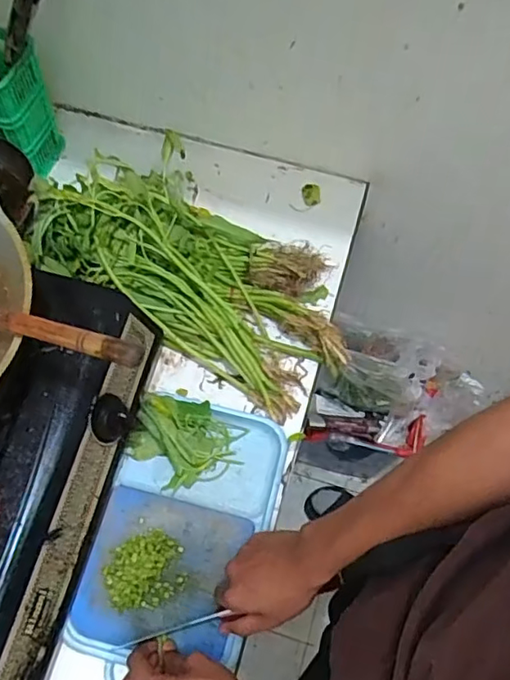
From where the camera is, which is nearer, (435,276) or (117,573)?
(117,573)

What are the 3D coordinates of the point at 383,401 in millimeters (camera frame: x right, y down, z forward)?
(263, 129, 1194)

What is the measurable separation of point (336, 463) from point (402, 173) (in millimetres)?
837

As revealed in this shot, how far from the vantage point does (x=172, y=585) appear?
60.9 centimetres

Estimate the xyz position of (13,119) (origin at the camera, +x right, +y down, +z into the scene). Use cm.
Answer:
(-32.3, -29.2, 80.4)

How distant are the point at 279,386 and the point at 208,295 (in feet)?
0.477

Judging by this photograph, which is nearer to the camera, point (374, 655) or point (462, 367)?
point (374, 655)

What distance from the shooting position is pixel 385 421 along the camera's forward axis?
1241 millimetres

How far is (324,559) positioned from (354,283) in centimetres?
68.1

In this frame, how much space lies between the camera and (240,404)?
0.745 meters

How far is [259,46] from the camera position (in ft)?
2.542

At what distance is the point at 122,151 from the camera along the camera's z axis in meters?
0.980

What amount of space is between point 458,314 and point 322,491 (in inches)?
24.15

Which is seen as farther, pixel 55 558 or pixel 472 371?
pixel 472 371

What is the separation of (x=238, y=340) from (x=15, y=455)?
0.996 ft

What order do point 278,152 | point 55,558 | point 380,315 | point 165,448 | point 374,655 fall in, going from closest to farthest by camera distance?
point 374,655 → point 55,558 → point 165,448 → point 278,152 → point 380,315

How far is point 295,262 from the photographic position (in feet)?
2.652

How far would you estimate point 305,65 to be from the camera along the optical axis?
2.547 feet

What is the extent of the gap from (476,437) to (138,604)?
1.308ft

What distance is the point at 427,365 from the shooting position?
117.1cm

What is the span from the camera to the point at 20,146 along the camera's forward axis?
82.9 cm

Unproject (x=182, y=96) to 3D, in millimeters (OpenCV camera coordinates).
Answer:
(-107, -352, 889)

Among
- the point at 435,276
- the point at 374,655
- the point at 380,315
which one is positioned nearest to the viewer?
the point at 374,655
